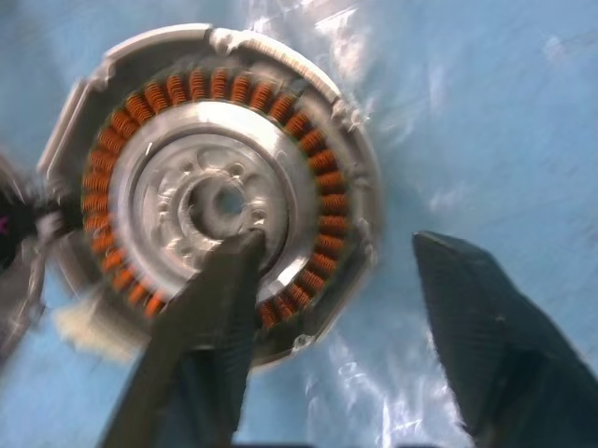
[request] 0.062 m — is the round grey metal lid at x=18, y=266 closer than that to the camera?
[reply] no
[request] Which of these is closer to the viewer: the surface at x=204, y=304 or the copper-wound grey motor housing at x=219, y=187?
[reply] I'd say the surface at x=204, y=304.
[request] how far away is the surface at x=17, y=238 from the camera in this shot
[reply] 0.108 m from the camera.
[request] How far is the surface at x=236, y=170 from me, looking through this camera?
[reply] About 0.105 m.
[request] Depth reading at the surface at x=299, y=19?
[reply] It's about 0.123 m away.
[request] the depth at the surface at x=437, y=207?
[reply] Somewhere near 0.127 m.
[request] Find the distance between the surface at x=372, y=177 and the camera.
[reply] I'd estimate 0.101 m.
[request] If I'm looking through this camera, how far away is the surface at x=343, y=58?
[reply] It's 0.123 m away.
